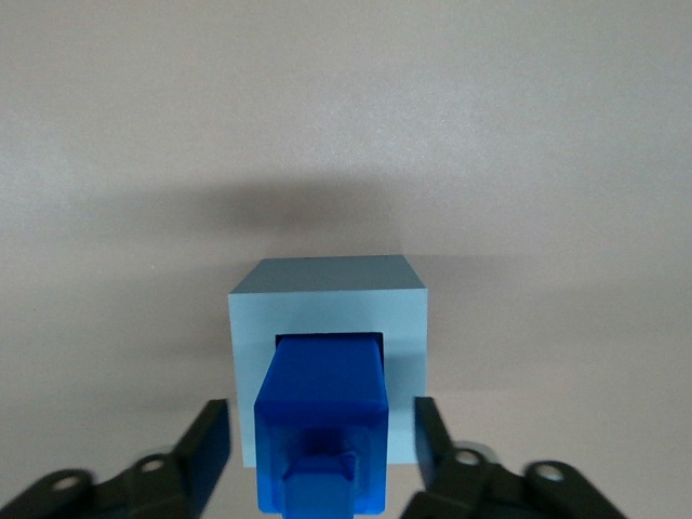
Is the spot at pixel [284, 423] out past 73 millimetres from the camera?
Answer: yes
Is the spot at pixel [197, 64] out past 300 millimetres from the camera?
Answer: no
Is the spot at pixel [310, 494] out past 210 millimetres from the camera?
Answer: no
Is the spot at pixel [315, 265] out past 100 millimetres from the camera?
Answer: yes
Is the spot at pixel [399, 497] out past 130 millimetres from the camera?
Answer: yes
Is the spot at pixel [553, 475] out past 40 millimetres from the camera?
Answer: yes
